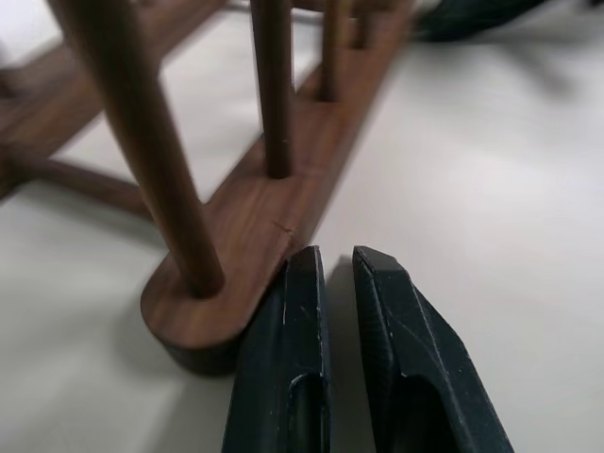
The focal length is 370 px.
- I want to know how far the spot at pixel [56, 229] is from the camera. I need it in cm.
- 11.2 cm
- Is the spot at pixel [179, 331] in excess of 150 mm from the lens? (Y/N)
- N
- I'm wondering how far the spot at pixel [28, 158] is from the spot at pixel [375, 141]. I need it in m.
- 0.120 m
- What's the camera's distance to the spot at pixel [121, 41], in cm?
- 4.9 cm
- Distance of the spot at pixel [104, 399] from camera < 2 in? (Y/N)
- N
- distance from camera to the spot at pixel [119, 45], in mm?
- 49 mm
